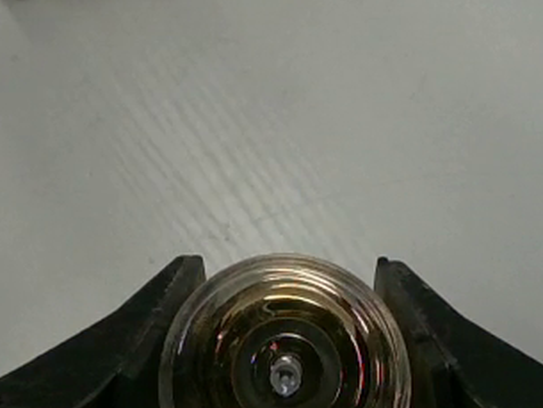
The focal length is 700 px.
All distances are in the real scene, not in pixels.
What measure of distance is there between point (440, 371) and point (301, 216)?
0.184 meters

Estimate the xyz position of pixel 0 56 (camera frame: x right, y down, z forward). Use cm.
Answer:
(-10.9, -6.0, 28.3)

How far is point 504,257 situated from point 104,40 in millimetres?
180

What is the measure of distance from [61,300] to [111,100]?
8.0 cm

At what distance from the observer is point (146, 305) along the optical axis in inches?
4.47

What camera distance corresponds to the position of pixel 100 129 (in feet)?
0.905

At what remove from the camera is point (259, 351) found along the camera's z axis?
108mm

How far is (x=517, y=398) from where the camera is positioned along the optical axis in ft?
0.244

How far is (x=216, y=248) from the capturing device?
0.265 m

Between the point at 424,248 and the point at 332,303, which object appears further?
the point at 424,248

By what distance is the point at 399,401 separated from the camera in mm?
104

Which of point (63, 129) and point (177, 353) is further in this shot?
point (63, 129)

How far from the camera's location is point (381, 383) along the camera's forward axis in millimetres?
107

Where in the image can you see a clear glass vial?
(285,383)

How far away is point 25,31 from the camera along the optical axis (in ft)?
0.938

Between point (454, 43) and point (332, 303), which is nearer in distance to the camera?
point (332, 303)

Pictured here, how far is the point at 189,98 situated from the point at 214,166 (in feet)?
0.098

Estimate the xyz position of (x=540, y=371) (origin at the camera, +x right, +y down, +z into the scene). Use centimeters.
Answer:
(3.3, 2.0, 8.6)
